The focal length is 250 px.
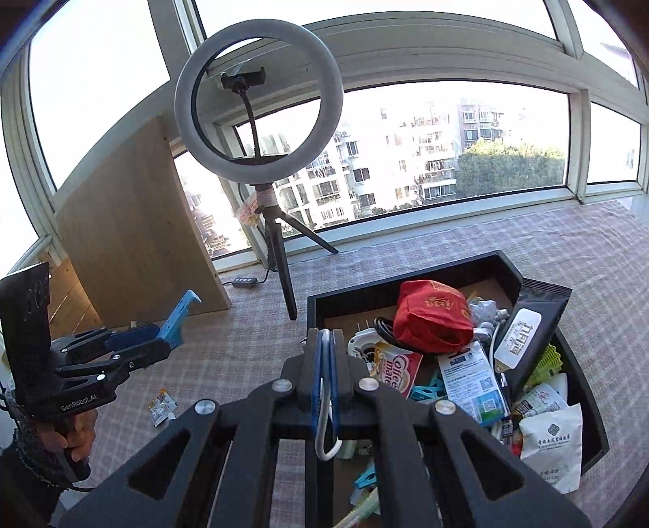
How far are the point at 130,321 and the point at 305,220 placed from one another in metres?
0.572

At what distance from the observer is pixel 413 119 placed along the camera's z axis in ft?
1.420

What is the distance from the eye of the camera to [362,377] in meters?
0.087

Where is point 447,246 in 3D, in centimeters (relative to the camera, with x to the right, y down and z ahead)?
(24.6, -4.8, 45.5)

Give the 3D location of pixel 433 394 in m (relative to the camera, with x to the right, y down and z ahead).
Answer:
(0.119, 0.136, 0.231)

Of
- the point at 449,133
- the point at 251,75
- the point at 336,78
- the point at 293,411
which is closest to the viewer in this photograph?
the point at 293,411

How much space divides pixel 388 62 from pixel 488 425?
20.41 inches

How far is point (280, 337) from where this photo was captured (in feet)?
1.308

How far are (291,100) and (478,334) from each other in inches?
18.04

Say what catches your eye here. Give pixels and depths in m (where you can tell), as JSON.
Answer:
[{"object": "limp white cable", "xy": [323, 431]}, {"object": "crowded black container", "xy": [413, 280], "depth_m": 0.362}]

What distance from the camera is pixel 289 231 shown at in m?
0.583

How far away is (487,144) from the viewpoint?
1.465ft

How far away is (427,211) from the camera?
55.1cm

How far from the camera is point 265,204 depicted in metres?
0.383

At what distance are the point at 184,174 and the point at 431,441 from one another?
62.0cm

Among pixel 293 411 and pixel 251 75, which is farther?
pixel 251 75

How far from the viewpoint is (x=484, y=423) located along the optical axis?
171 millimetres

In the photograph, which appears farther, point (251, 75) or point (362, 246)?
point (362, 246)
